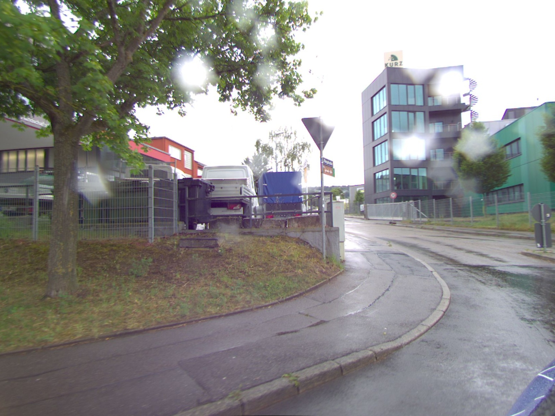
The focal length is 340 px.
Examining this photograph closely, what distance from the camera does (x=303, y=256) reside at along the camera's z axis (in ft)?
22.4

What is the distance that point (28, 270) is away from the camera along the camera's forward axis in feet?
20.1

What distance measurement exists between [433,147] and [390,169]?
8.65 m

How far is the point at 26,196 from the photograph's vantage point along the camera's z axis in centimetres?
711

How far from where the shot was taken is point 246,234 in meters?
7.68

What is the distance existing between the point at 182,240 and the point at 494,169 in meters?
29.1

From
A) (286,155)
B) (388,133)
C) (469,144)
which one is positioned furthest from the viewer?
(388,133)

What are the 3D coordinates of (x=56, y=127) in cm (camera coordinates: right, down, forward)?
(-332, -117, 512)

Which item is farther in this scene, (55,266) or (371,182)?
(371,182)

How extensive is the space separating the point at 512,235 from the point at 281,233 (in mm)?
15773

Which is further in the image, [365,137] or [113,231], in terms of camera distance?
[365,137]

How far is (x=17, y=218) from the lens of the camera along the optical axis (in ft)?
24.1

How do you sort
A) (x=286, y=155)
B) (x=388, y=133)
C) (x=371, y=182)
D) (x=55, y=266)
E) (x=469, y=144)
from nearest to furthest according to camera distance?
1. (x=55, y=266)
2. (x=469, y=144)
3. (x=286, y=155)
4. (x=388, y=133)
5. (x=371, y=182)

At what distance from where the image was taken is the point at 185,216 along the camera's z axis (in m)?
8.24

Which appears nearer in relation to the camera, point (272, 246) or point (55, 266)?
point (55, 266)

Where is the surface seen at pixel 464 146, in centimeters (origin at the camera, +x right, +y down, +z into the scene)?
(1602, -511, 2968)

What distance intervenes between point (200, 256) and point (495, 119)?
51.5m

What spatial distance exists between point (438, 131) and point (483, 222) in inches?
1225

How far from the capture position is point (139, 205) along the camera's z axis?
8310 millimetres

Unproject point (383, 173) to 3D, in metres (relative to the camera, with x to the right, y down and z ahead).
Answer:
(16.29, -5.19, 53.20)

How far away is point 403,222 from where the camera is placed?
1330 inches

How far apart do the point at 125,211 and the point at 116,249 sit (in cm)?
202

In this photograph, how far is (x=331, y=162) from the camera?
7665mm
